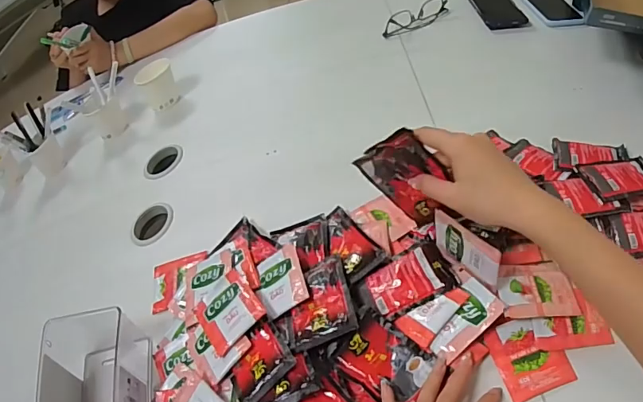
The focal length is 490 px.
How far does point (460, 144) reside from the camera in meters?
0.378

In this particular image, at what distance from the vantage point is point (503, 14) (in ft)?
2.586

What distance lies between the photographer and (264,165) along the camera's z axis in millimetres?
642

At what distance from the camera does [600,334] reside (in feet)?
1.231

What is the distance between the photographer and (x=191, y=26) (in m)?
1.031

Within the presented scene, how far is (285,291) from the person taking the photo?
0.466 meters

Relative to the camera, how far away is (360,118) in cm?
66.1

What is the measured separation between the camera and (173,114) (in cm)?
80.3

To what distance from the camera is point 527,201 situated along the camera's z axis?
32.0cm
